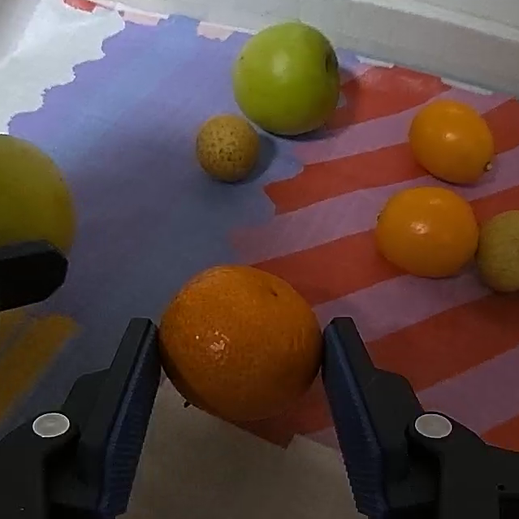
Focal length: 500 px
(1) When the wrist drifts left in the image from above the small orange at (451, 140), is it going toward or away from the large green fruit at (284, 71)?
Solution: toward
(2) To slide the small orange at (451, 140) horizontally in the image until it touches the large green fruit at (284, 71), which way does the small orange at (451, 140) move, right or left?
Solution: left
